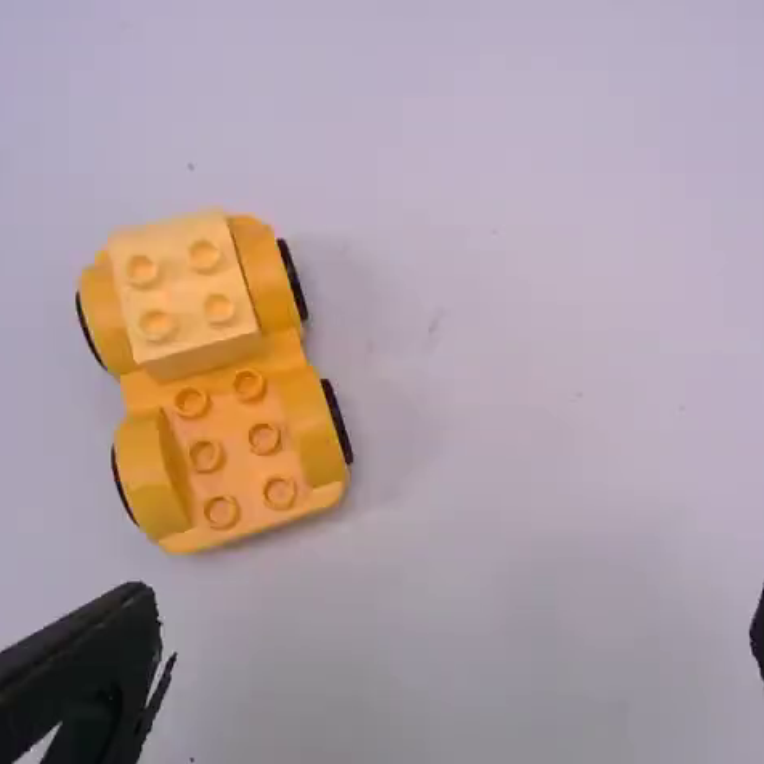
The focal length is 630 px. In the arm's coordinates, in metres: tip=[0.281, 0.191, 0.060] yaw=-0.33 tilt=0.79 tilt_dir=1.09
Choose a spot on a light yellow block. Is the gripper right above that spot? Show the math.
Light yellow block: at (188, 299)
Where the gripper would land: (415, 609)
Gap right in the picture ~ -0.063 m
Gap up in the picture ~ 0.079 m
Picture right, in the arm's axes = (cos(yaw), sin(yaw)) = (cos(-0.33), sin(-0.33)) = (0.946, -0.324)
Picture up, in the arm's axes = (-sin(yaw), cos(yaw)) = (0.324, 0.946)
Move = gap right * picture right + gap up * picture up = -0.063 * (0.946, -0.324) + 0.079 * (0.324, 0.946) = (-0.034, 0.095) m
New position = tip + move = (0.281, 0.191) + (-0.034, 0.095) = (0.247, 0.286) m
Length of the move = sqrt((-0.034)**2 + 0.095**2) = 0.101 m
Lined up (within 0.02 m)? 0.101 >= 0.02, so no
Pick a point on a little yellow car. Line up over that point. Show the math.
Little yellow car: at (238, 437)
Where the gripper would land: (415, 609)
Gap right in the picture ~ -0.051 m
Gap up in the picture ~ 0.046 m
Picture right, in the arm's axes = (cos(yaw), sin(yaw)) = (cos(-0.33), sin(-0.33)) = (0.946, -0.324)
Picture up, in the arm's axes = (-sin(yaw), cos(yaw)) = (0.324, 0.946)
Move = gap right * picture right + gap up * picture up = -0.051 * (0.946, -0.324) + 0.046 * (0.324, 0.946) = (-0.033, 0.060) m
New position = tip + move = (0.281, 0.191) + (-0.033, 0.060) = (0.248, 0.251) m
Length of the move = sqrt((-0.033)**2 + 0.060**2) = 0.068 m
Already lined up (within 0.02 m)? 0.068 >= 0.02, so no
